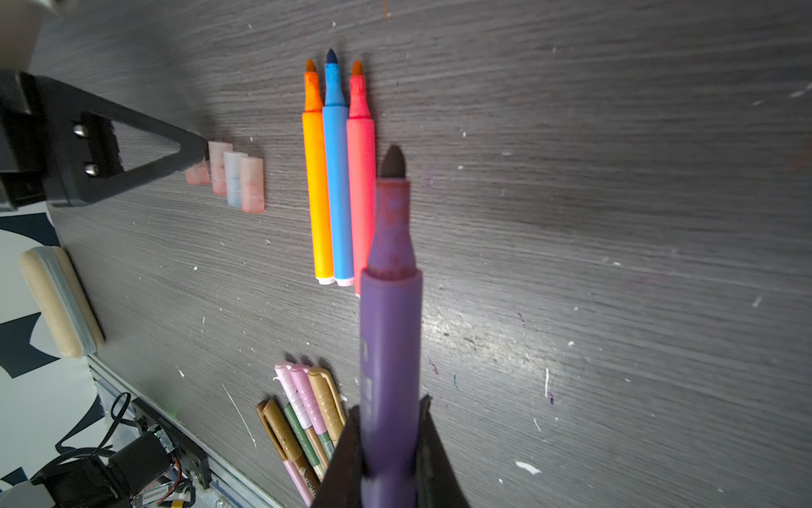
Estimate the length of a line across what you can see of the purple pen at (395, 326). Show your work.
Real size ≈ 1.5 cm
Edges: (360, 326), (420, 327)
Size in the image = sqrt((420 - 360)^2 + (327 - 326)^2) = 60 px
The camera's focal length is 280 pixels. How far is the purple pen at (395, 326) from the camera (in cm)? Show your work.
Distance from the camera = focal length * real size / size in the image = 280 * 1.5 / 60 = 7.0 cm
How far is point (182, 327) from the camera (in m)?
0.34
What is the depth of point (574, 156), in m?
0.12
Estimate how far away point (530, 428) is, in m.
0.16
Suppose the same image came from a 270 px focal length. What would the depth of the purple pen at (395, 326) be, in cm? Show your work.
Distance from the camera = focal length * real size / size in the image = 270 * 1.5 / 60 = 6.8 cm
